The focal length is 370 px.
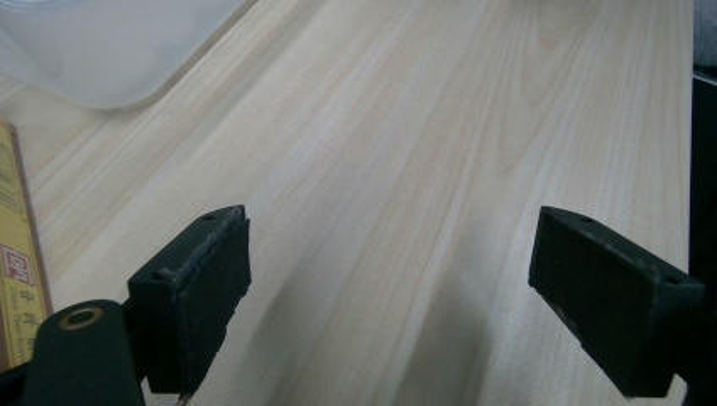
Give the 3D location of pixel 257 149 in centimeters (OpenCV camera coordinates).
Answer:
(-4.0, -2.1, 14.4)

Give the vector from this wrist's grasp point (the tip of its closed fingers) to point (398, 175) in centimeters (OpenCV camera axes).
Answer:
(0.6, -1.8, 2.8)

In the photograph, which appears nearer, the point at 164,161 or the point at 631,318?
the point at 631,318

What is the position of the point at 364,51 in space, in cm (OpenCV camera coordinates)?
(0.3, -7.2, 17.4)

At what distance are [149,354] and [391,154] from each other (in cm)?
10.6

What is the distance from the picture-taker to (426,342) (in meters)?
0.11

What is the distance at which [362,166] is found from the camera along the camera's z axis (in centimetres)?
14.3

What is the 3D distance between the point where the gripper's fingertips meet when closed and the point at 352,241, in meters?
0.02

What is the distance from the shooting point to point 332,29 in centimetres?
18.0

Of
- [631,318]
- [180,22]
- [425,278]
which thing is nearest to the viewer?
[631,318]

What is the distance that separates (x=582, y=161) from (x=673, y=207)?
0.04m

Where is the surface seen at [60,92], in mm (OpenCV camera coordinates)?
(-116, -43, 141)

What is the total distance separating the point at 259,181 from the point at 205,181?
0.02 metres

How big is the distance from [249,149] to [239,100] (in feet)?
0.09

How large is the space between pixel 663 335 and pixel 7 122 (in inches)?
8.40

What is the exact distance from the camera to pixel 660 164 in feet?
0.49

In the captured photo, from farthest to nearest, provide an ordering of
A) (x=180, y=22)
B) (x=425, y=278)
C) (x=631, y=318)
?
(x=180, y=22)
(x=425, y=278)
(x=631, y=318)

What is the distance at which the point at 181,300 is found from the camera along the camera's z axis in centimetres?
6.3

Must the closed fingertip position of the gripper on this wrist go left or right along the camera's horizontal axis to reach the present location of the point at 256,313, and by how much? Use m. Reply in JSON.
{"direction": "left", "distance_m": 0.042}

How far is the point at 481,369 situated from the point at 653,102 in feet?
0.49

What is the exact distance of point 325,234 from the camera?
0.13 m

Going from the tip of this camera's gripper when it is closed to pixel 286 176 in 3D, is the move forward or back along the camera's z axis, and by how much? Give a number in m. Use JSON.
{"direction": "forward", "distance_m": 0.025}

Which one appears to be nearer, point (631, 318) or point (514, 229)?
point (631, 318)

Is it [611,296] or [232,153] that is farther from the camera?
[232,153]

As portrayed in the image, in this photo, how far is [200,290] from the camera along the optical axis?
70 mm

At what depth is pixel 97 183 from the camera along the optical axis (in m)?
0.13

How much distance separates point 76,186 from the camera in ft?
0.43
